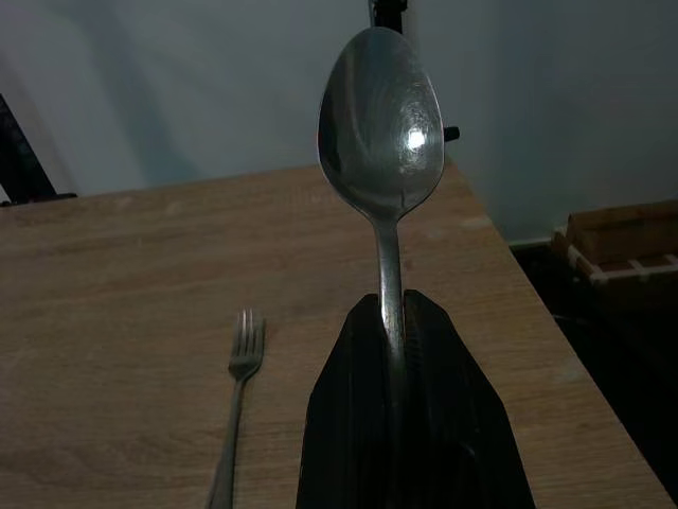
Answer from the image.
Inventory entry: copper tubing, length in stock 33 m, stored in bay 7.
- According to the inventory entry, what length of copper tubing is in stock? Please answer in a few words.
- 33 m
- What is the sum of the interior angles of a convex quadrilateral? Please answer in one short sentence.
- The interior angles of a convex quadrilateral sum to 360 degrees.
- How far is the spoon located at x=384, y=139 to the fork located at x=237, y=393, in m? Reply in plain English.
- My estimate is 0.202 metres.
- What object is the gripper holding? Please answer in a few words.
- A metal spoon
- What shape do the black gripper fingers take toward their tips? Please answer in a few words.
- Tapered, narrowing to the tips
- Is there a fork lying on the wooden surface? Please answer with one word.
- Yes
